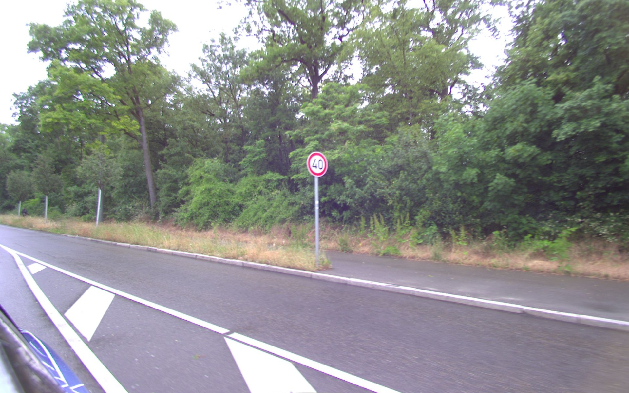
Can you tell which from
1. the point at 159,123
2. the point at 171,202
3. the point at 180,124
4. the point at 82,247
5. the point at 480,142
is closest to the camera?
the point at 480,142

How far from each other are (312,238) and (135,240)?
276 inches

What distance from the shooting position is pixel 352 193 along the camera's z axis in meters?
13.4

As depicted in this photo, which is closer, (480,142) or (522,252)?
(522,252)

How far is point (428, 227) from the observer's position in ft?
38.2

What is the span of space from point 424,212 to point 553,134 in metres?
4.39

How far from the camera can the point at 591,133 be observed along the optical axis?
825cm

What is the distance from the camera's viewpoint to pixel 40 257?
9850 mm

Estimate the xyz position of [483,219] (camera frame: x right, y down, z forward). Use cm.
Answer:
(675, 90, 1271)

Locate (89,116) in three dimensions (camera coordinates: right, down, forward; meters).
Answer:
(-15.11, -5.25, 22.47)

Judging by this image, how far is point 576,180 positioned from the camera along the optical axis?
30.4 ft

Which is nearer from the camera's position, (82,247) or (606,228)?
(606,228)

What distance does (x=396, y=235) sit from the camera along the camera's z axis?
1236cm

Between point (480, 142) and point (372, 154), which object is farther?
point (372, 154)

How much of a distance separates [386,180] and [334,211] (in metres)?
2.44

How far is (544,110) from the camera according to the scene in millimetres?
9050

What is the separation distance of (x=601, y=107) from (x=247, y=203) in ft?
51.6

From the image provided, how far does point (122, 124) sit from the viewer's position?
2400 centimetres

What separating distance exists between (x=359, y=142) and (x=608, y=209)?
11097 mm

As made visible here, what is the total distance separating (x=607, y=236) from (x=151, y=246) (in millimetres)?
14565

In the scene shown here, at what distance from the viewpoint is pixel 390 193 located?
505 inches

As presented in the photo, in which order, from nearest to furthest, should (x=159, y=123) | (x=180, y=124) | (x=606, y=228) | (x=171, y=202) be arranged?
(x=606, y=228)
(x=171, y=202)
(x=180, y=124)
(x=159, y=123)

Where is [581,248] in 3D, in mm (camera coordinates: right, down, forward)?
(7681, 1454, 9237)
